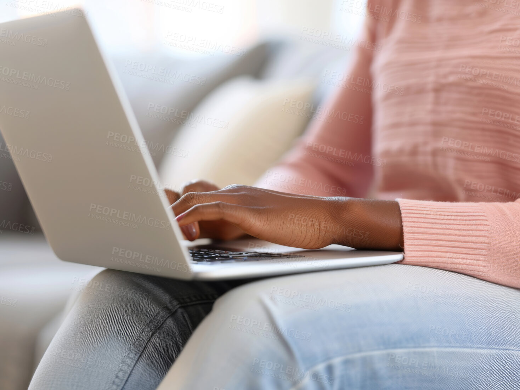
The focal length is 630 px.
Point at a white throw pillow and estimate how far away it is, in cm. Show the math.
Location: (239, 132)
Opposite edges: (161, 179), (313, 86)
Apparent size = sqrt((313 - 161)**2 + (179 - 86)**2) = 178 px
Physical size ~ 35.2 cm
Depth = focal length * physical size / apparent size = 630 * 35.2 / 178 = 124.6 cm
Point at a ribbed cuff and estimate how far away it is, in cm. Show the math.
Location: (445, 235)
Opposite edges: (401, 220), (487, 250)
Apparent size = sqrt((487 - 401)**2 + (250 - 220)**2) = 91 px
Physical size ~ 9.3 cm
Depth = focal length * physical size / apparent size = 630 * 9.3 / 91 = 64.4 cm
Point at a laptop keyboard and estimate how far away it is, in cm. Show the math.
Location: (234, 256)
Opposite edges: (190, 254), (303, 256)
Apparent size = sqrt((303 - 190)**2 + (256 - 254)**2) = 113 px
Physical size ~ 10.8 cm
Depth = focal length * physical size / apparent size = 630 * 10.8 / 113 = 60.2 cm
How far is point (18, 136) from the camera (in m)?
0.61
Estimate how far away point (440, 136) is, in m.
0.82
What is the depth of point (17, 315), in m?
0.85
